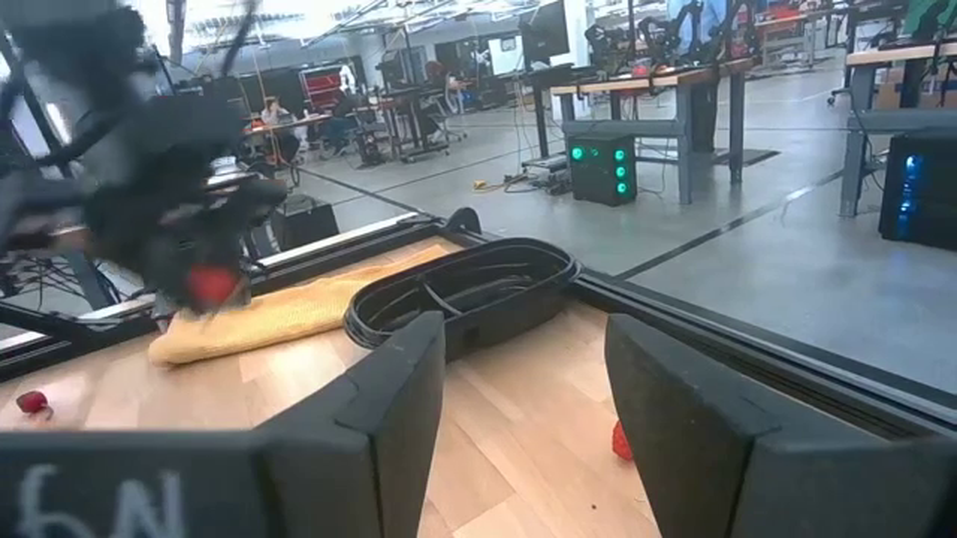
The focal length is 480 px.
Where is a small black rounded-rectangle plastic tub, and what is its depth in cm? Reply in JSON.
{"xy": [494, 284], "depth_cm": 55.5}
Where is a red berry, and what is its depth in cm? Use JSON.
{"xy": [32, 402], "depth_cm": 49.1}
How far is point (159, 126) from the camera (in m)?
0.304
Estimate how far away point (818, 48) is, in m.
4.534
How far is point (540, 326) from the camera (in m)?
0.478
